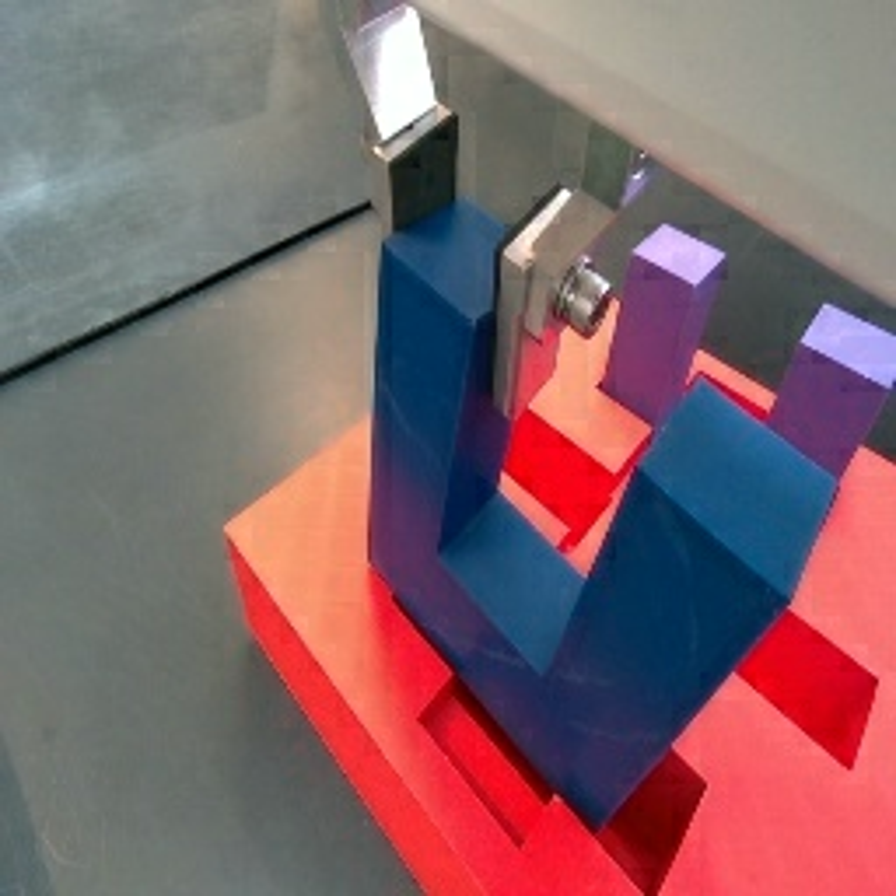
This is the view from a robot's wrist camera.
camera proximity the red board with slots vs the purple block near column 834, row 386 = red board with slots
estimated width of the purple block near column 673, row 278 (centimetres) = 3
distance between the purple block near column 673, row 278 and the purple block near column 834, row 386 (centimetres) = 7
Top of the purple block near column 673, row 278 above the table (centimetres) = 11
